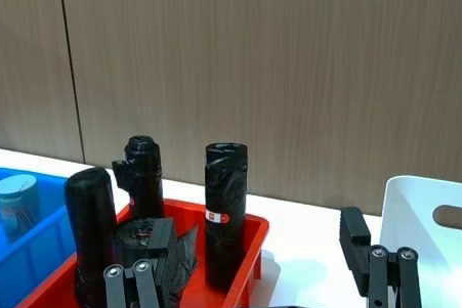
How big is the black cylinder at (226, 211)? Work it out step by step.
Physical size ~ 16.2 cm
Opposite edges: (226, 143), (226, 289)
Size in pixels = 289 - 143 = 146 px
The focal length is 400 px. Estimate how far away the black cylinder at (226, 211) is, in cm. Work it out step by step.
Depth = focal length * physical size / size in pixels = 400 * 16.2 / 146 = 44.4 cm
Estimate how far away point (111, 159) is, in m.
0.722
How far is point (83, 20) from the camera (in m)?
0.654
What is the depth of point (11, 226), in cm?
50.3
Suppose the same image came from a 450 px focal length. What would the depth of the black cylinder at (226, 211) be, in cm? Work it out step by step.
Depth = focal length * physical size / size in pixels = 450 * 16.2 / 146 = 49.9 cm
